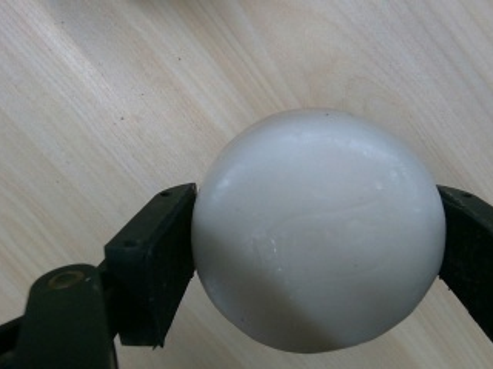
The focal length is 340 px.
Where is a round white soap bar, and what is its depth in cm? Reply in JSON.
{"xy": [318, 217], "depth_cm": 7.0}
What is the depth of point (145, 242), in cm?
6.6
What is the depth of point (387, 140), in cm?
7.5
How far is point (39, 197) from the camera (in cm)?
18.2
